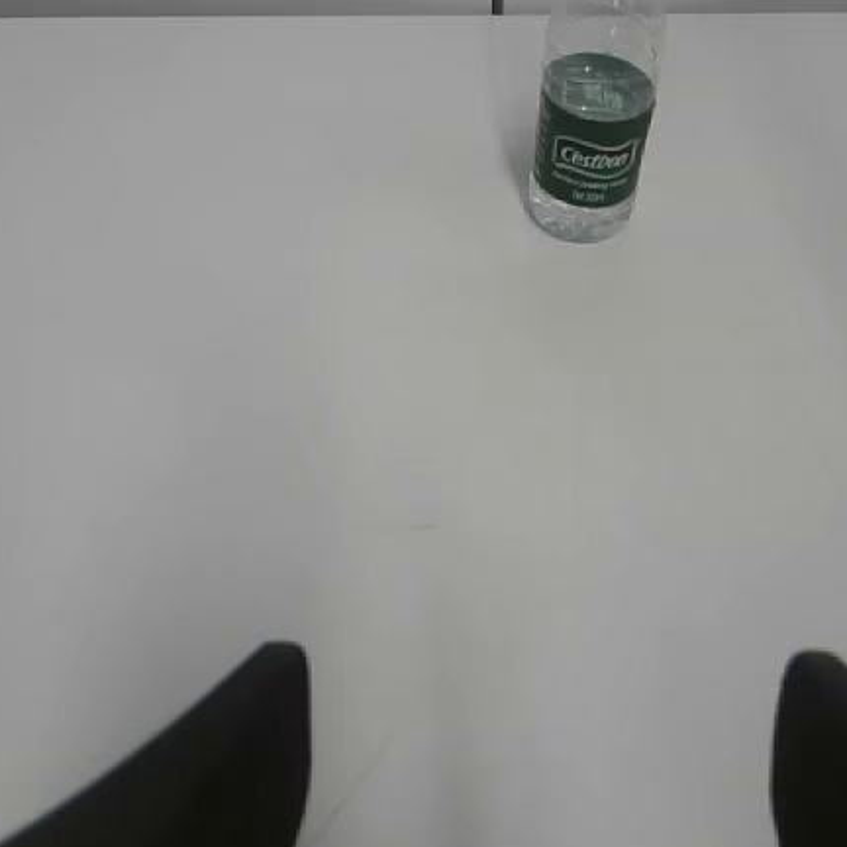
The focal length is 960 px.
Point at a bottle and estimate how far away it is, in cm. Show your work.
Pixel: (595, 146)
Edge pixels: (538, 109), (650, 126)
Apparent size = sqrt((650 - 538)^2 + (126 - 109)^2) = 113 px
Real size ≈ 5.5 cm
Depth = focal length * real size / apparent size = 960 * 5.5 / 113 = 46.7 cm
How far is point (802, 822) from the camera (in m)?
0.109
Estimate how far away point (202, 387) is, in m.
0.434
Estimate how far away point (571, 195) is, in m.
0.495
